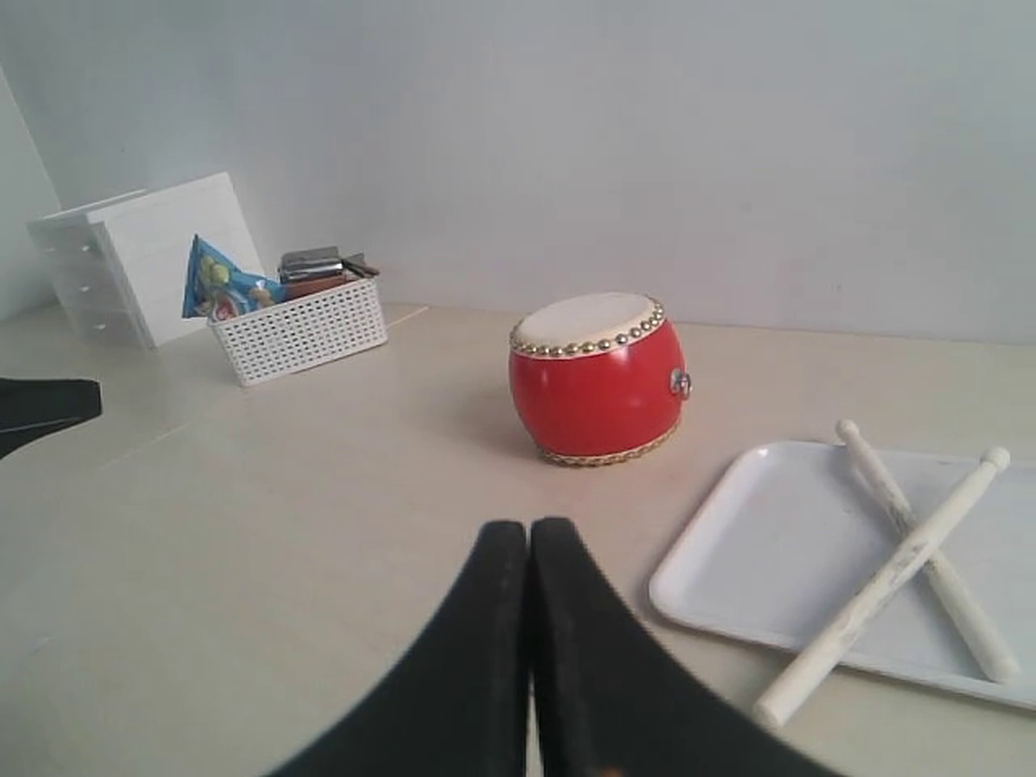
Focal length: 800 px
The tray near <763, 551> and the white box near <154, 253> are 1.16 m apart.
The drum near <596, 381> is roughly 0.13 m across.
Between the white box near <154, 253> and the drum near <596, 381>, the lens is nearest to the drum.
The photo places the tray near <763, 551> at a depth of 0.48 m.
